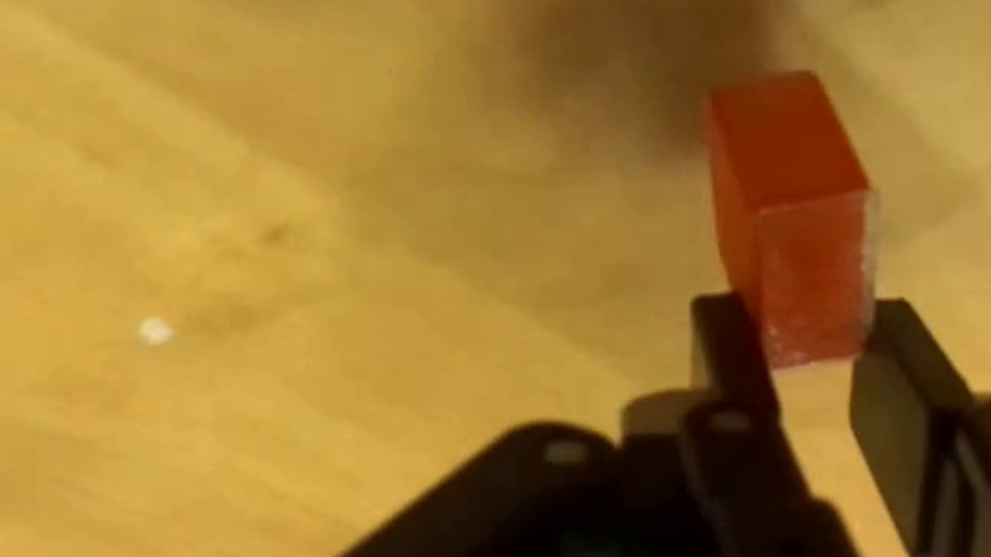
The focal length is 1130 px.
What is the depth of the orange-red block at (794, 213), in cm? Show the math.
Actual span ≈ 4.1 cm
Edge pixels: (775, 74), (815, 362)
Apparent span = √((815 − 775)² + (362 − 74)²) = 291 px
Distance = focal length × actual span / apparent span = 1130 × 4.1 / 291 = 15.9 cm
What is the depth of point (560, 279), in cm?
20.7
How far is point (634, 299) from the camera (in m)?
0.21
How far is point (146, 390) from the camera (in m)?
0.22
